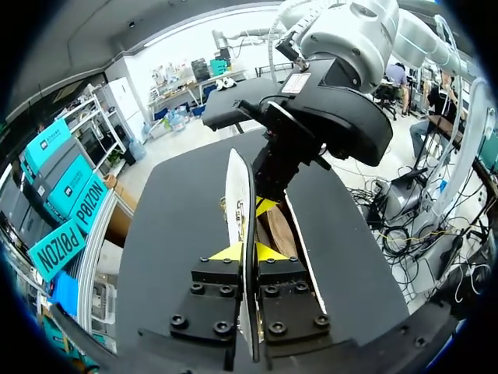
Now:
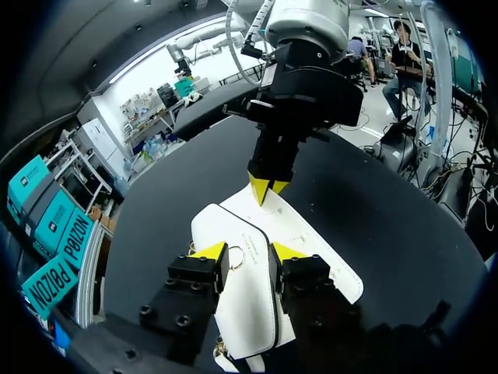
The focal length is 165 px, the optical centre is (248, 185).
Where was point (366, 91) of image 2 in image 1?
[394, 119]
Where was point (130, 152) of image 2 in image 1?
[151, 116]
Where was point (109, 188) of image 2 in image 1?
[123, 147]
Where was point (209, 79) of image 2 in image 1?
[245, 64]
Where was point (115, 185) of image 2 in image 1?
[130, 146]
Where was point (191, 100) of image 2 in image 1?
[224, 85]
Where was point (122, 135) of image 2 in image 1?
[147, 99]
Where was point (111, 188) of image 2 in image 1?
[125, 149]
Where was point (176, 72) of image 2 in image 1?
[216, 58]
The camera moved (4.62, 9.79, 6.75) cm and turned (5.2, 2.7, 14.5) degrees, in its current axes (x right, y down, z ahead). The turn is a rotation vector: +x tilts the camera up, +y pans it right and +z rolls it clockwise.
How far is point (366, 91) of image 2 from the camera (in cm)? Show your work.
Match in image 1: (394, 119)
Lens distortion: too large to triangulate
Estimated depth ≈ 200.5 cm
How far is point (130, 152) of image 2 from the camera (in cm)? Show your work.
Match in image 1: (151, 116)
Lens distortion: too large to triangulate
Estimated depth ≈ 360.2 cm
